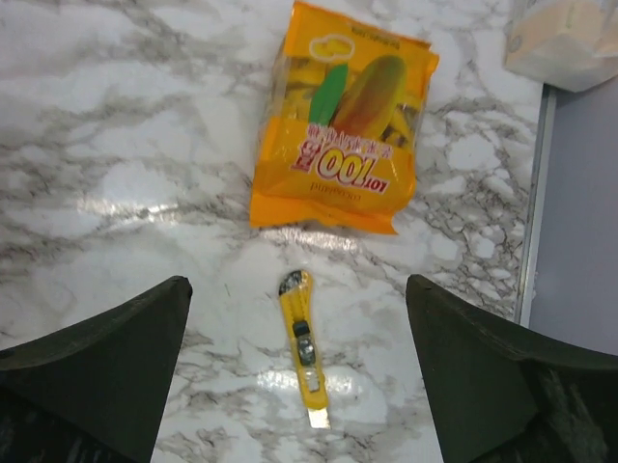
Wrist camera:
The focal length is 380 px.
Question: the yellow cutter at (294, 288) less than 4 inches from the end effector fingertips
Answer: Nope

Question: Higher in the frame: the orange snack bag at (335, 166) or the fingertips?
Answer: The orange snack bag at (335, 166)

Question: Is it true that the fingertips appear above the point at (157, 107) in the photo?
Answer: Nope

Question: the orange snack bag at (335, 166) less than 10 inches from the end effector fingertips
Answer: Yep

